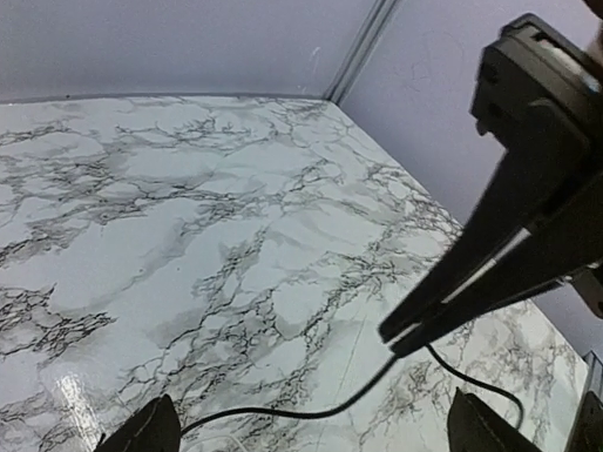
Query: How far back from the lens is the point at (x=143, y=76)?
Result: Around 52.1 centimetres.
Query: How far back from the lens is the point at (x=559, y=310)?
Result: Around 58.4 centimetres.
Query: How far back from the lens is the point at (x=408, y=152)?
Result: Around 74.7 centimetres.
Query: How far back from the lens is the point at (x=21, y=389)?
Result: Around 20.6 centimetres.
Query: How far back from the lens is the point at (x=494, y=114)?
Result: Around 13.1 centimetres.
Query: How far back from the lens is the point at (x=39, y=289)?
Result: Around 26.2 centimetres.
